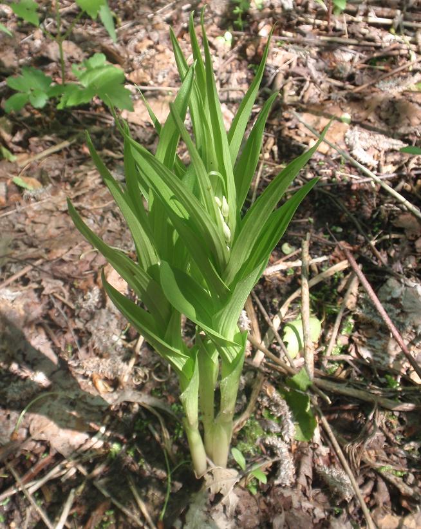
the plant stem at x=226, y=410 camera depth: 41cm
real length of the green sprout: 24cm
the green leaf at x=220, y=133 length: 11cm
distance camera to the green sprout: 33cm
